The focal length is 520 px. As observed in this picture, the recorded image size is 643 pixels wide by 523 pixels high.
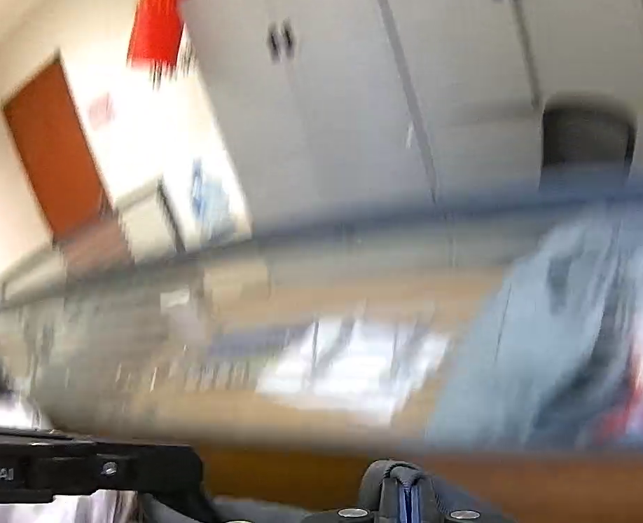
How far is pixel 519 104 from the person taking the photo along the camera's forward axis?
202.3 cm

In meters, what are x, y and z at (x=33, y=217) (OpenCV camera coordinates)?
(-2.553, -0.483, 4.028)

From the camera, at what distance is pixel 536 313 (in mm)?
319

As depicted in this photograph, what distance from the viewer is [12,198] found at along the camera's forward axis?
3863 mm

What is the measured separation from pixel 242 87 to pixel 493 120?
4.253 feet

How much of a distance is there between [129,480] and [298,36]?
2441mm

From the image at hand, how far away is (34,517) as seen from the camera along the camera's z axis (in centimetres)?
52.8

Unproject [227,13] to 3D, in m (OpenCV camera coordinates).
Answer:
(-0.528, -1.315, 2.461)

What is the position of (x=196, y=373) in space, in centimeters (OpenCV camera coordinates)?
(-12.9, 10.9, 50.3)

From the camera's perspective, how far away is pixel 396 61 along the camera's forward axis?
2.19 metres

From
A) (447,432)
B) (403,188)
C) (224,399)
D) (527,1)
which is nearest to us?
(447,432)

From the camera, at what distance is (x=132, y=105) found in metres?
3.17

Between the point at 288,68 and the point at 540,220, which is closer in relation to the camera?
the point at 540,220

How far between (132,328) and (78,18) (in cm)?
362.5

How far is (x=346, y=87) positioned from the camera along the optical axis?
7.725 feet

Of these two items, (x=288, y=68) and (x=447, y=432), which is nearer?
(x=447, y=432)

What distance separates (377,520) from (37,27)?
4508 millimetres

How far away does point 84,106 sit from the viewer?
3.39m

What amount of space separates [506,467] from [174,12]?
2.94 meters

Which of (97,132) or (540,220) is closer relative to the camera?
(540,220)

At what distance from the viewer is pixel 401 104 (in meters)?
2.27

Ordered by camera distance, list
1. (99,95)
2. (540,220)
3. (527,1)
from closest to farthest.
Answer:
(540,220), (527,1), (99,95)

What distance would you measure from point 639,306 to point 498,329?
0.326ft
